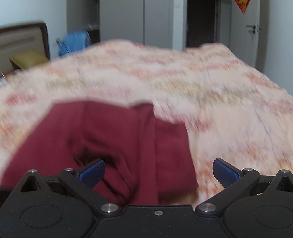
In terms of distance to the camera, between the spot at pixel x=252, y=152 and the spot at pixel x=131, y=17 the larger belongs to the spot at pixel x=131, y=17.
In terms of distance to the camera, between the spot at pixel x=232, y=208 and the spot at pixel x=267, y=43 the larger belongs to the spot at pixel x=267, y=43.
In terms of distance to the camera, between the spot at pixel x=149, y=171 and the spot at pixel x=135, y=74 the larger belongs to the spot at pixel x=135, y=74.
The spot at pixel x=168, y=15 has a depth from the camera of ninety-four inches.
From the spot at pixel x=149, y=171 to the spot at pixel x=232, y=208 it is six inches.
